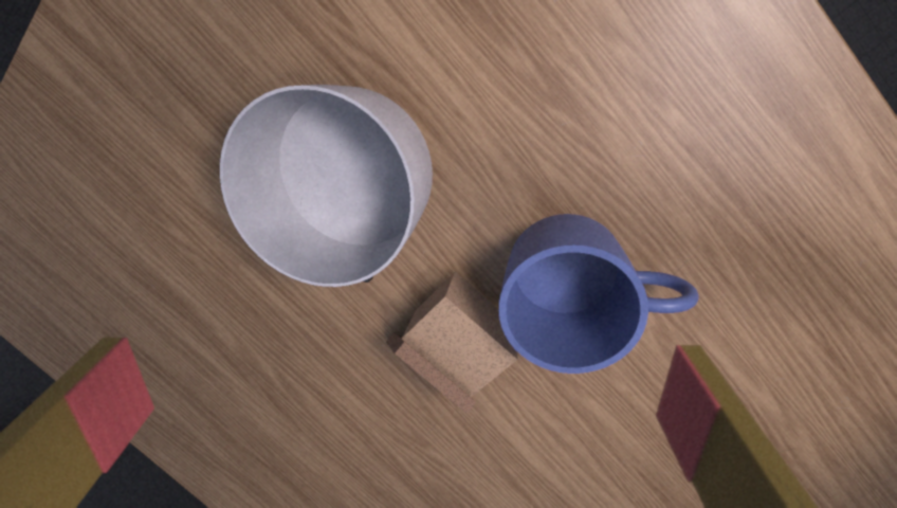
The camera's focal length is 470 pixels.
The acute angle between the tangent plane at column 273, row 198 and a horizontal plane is 87°.
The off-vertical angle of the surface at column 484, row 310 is 0°.
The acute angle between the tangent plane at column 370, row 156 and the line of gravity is 90°.
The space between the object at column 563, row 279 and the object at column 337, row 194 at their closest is 72 millimeters.
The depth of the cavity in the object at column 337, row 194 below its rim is 71 millimeters.
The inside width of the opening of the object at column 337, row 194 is 133 millimeters.
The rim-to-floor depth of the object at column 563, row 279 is 74 millimeters.
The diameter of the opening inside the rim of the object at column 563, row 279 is 86 millimeters.
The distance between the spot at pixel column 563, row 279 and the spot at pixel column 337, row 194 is 198 millimeters.
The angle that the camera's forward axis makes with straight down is 24°.
